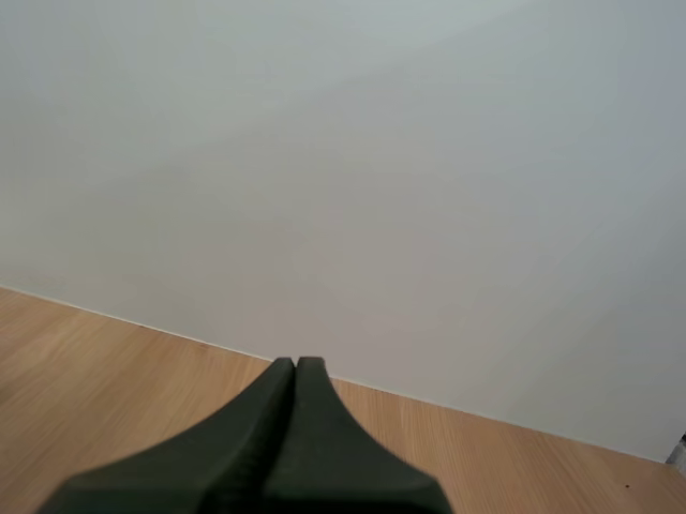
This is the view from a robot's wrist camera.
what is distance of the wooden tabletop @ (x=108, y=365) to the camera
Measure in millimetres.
367
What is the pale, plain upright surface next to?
It is next to the far edge of the brown wood-grain surface.
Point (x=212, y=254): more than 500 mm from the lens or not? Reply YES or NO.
NO
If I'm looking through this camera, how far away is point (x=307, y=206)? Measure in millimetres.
385
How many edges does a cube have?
A cube has twelve edges.
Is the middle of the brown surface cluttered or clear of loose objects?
Clear of loose objects
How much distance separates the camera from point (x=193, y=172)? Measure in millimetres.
379
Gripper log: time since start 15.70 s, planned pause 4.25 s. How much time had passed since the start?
15.70 s
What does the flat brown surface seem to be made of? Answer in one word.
Wood
